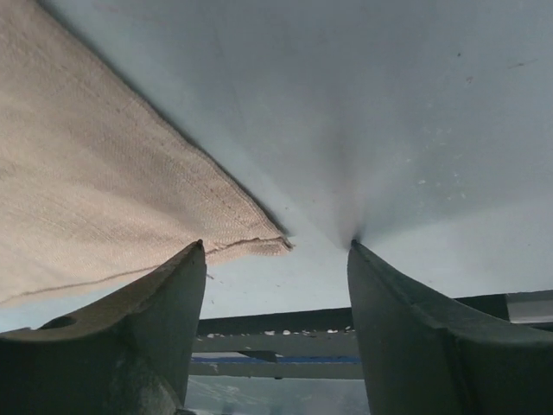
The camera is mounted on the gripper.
Operator: Give the depth of point column 193, row 61 relative to the camera.
A: 359 mm
B: 178 mm
C: 721 mm
D: 89 mm
Robot: D
Operator: Would point column 237, row 47 be farther from the viewpoint than point column 320, row 320?
A: No
B: Yes
Robot: A
Operator: Which of the two, point column 391, row 390 or point column 346, row 214, is further from the camera?
A: point column 391, row 390
B: point column 346, row 214
Robot: B
Operator: How much more depth does point column 267, row 332 have than point column 335, row 185?
A: 138 mm
B: 266 mm
Robot: A
Operator: Any idea how far point column 391, row 390 is from point column 267, row 332?
A: 176 mm
B: 354 mm
Robot: A
Operator: What is the true 3D distance from point column 346, row 214 to point column 335, row 185? (Unit: mm) No need to be exact.
Robot: 17 mm
